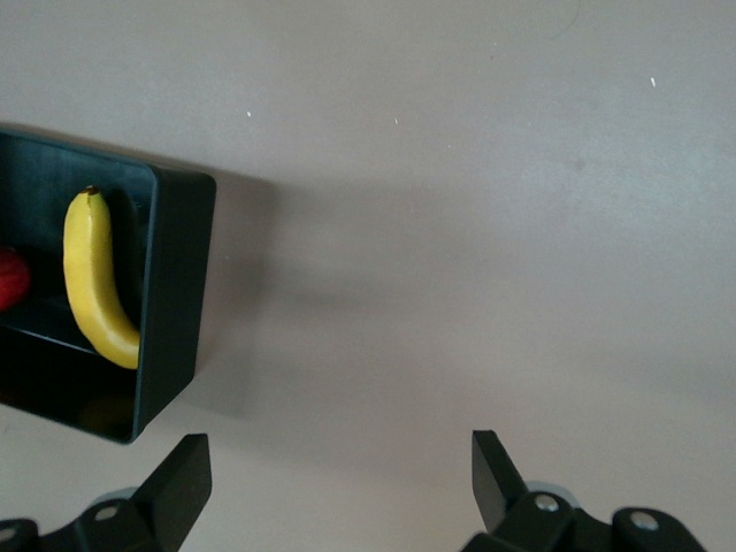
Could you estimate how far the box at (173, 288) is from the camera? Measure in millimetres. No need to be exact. 382 millimetres
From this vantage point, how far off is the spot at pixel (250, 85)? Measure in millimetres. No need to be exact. 393 millimetres
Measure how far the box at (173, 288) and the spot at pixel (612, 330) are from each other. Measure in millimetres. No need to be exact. 378 millimetres
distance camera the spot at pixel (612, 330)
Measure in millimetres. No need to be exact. 376 millimetres
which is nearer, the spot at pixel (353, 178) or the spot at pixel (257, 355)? the spot at pixel (353, 178)
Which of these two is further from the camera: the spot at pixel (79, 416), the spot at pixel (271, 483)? the spot at pixel (271, 483)
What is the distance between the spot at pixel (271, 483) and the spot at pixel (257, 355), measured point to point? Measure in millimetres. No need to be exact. 148 millimetres
